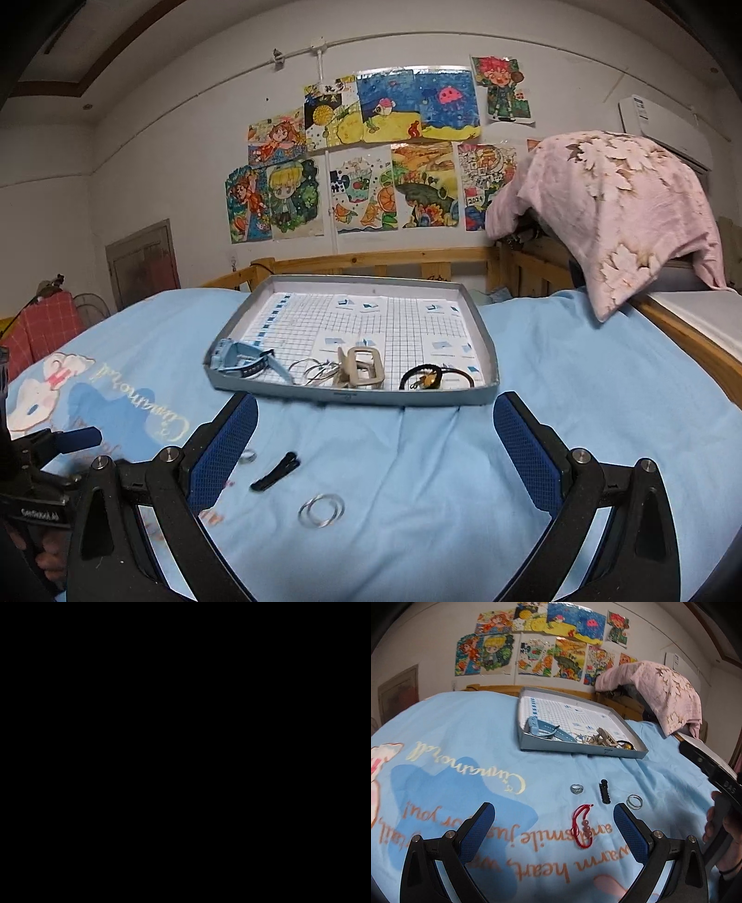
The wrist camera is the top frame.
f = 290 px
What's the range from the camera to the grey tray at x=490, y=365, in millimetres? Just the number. 321
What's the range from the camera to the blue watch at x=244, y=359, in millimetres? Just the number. 339
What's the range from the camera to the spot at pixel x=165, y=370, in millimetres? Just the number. 314
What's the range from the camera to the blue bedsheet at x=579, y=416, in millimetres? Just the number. 198
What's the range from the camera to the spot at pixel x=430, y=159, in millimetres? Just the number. 1031
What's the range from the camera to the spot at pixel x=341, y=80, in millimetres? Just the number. 954
